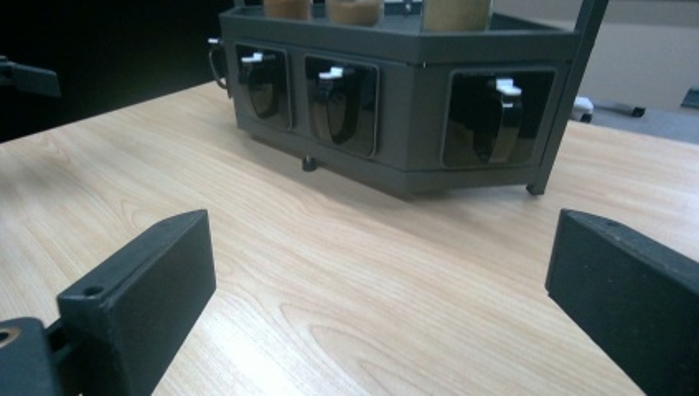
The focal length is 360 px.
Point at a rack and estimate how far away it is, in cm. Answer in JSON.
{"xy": [396, 108], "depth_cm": 30.0}
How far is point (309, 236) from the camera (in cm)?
30.7
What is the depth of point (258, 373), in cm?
20.5
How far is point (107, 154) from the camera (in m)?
0.441
